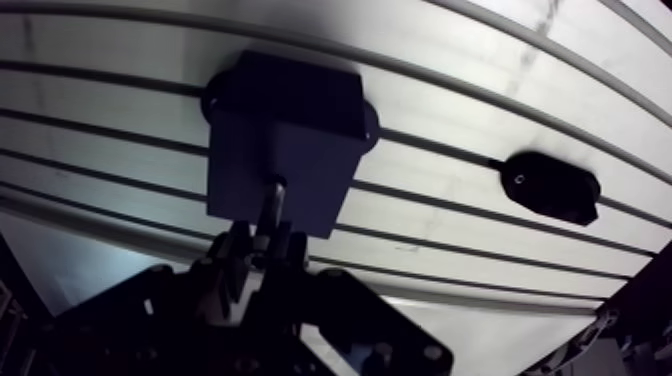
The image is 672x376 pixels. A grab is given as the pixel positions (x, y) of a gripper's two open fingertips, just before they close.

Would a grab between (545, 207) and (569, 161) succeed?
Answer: Yes

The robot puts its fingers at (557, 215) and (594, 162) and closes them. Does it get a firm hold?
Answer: Yes

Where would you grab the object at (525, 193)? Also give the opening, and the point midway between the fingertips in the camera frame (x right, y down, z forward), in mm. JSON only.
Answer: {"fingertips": [[538, 216], [579, 150]], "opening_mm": 73, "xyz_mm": [182, -10, 269]}

